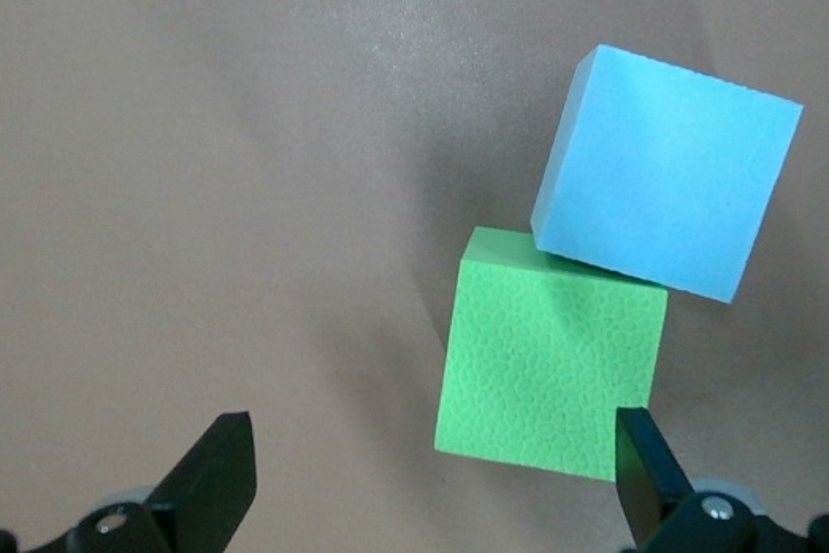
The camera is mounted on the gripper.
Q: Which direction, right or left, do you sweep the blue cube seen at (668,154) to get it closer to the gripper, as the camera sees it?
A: Left
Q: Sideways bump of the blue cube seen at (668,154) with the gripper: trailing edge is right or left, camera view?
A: Left
